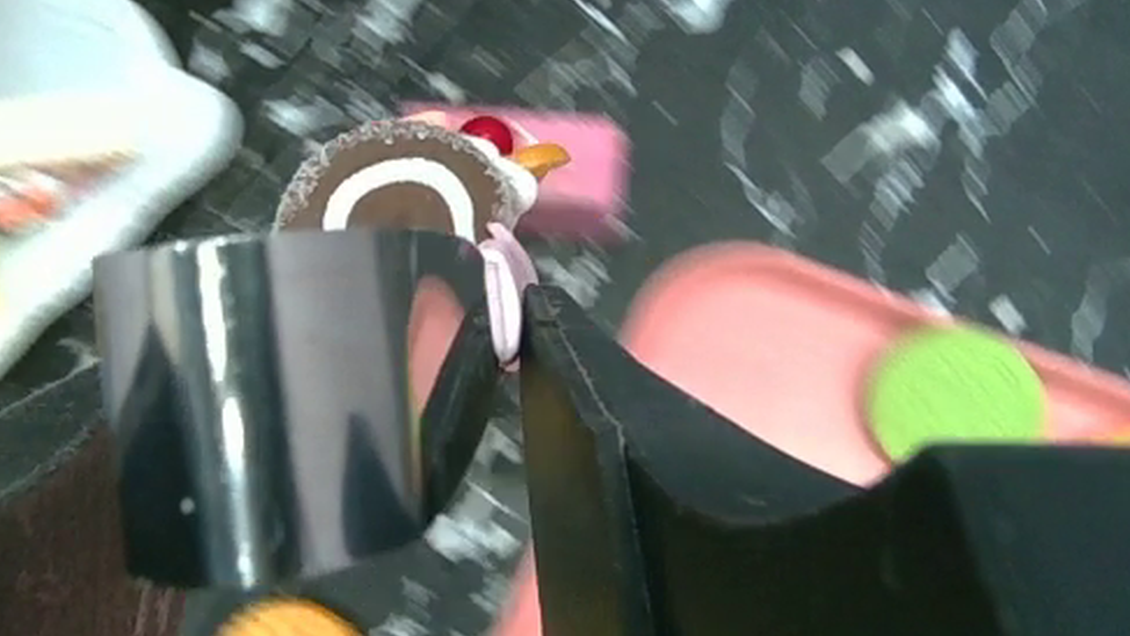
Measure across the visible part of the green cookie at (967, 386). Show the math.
Real span ≈ 4.4 cm
Opposite edges: (866, 402), (1036, 376)
Span in the image = √((1036 - 866)² + (402 - 376)²) = 172 px
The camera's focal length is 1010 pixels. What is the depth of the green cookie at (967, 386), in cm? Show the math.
Depth = focal length · real span / span in the image = 1010 · 4.4 / 172 = 25.8 cm
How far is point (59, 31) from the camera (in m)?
0.377
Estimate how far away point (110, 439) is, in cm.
9.0
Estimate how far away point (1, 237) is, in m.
0.346
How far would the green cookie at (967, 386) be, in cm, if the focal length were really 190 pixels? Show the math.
Depth = focal length · real span / span in the image = 190 · 4.4 / 172 = 4.9 cm
